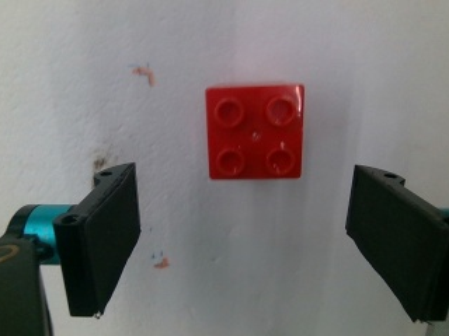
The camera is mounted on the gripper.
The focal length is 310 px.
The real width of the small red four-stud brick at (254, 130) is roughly 30mm.
